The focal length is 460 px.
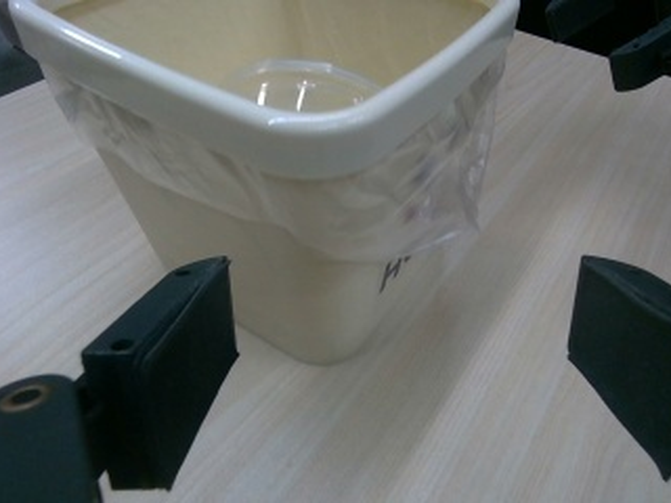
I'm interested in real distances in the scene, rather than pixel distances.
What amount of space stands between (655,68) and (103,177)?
0.354 meters

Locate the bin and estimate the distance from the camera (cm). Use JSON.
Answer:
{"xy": [269, 158], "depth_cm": 12.8}

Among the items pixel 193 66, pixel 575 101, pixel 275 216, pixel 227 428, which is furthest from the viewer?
pixel 575 101

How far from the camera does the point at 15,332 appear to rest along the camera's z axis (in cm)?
25.9

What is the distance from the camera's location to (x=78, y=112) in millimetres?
184

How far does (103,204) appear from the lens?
1.065 ft

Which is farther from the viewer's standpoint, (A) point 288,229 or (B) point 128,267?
(B) point 128,267

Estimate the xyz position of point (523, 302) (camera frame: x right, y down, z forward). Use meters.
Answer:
(0.112, 0.031, 0.264)

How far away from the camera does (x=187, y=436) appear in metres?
0.080

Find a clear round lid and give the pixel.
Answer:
[296, 84]

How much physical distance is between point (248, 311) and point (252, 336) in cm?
2.4

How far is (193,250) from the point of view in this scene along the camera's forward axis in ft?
0.745

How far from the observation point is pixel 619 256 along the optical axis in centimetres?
28.5

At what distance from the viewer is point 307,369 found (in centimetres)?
24.0

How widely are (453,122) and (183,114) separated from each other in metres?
0.095

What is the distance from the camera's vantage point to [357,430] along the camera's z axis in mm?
218

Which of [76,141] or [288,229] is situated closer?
[288,229]

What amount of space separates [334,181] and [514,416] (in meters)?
0.162

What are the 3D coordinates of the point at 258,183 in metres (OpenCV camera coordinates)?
(-0.023, -0.021, 0.143)
